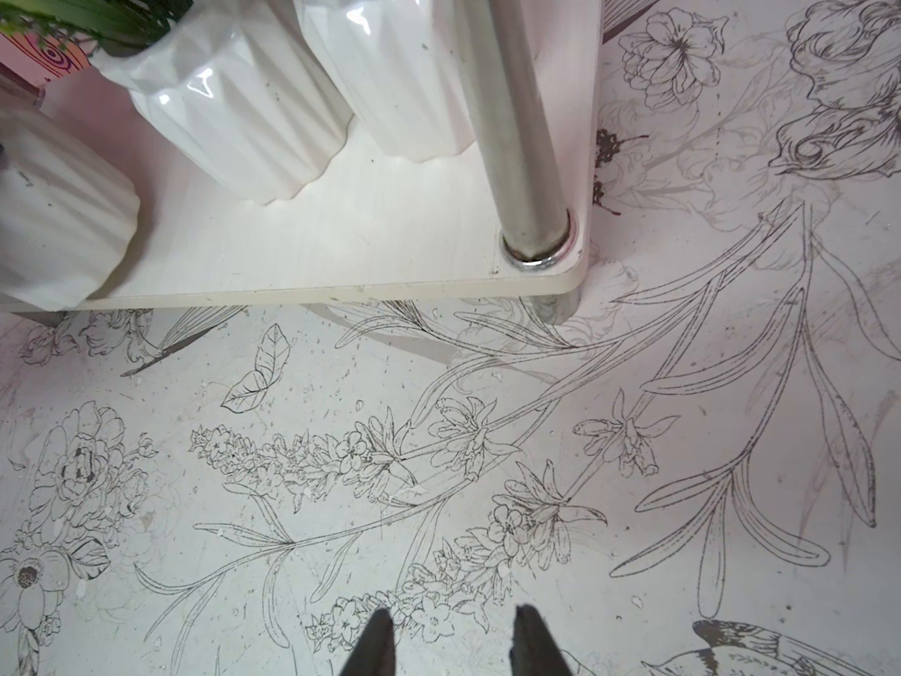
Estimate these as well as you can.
To line the gripper up with the white pot at (229,85), it should move 94 mm to the left and 110 mm up.
Projected onto the approach axis, the distance from the fingertips to the white pot at (229,85) comes to 153 mm.
